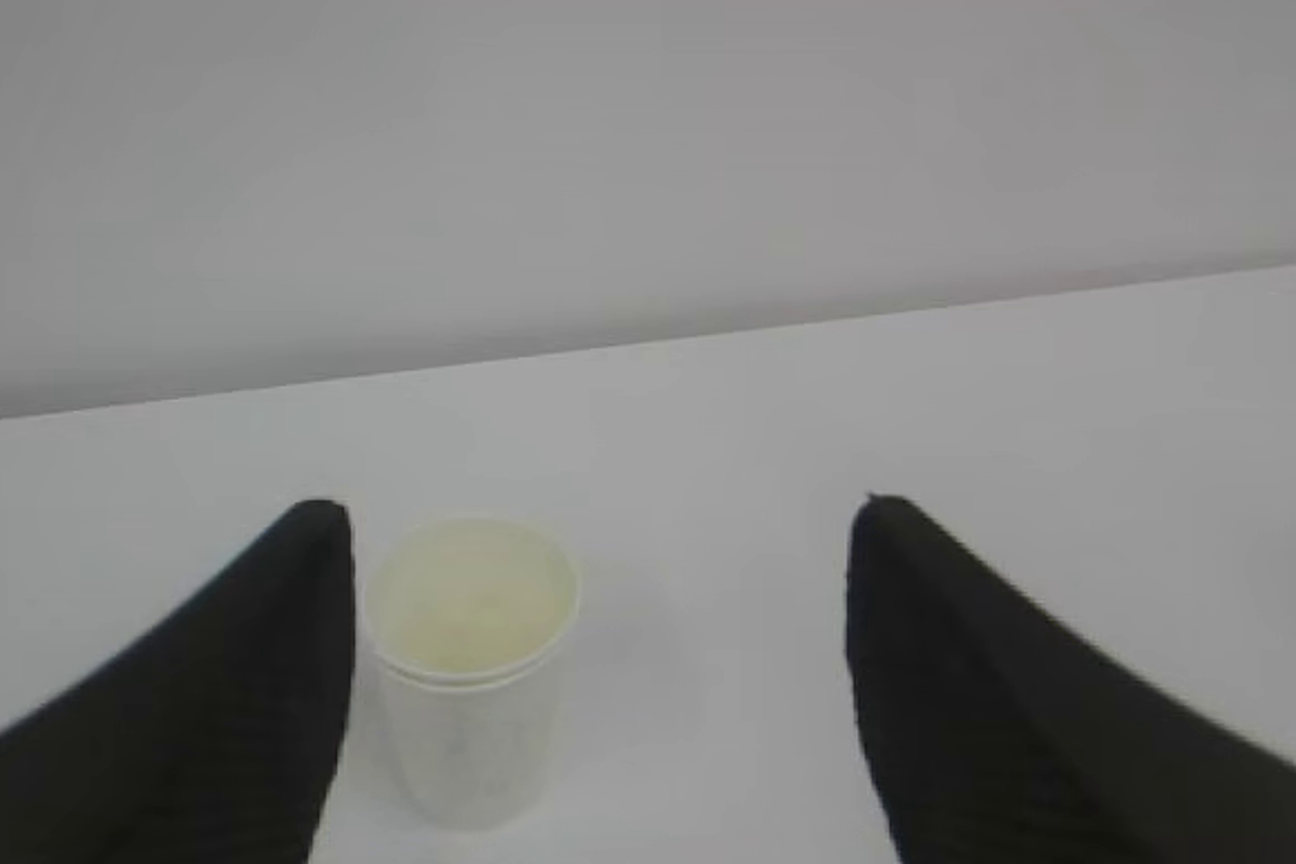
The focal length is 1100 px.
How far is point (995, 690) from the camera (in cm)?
8.2
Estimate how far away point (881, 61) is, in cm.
58.9
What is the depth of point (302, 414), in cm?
56.5
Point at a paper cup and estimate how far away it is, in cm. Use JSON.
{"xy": [470, 606], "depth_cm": 38.6}
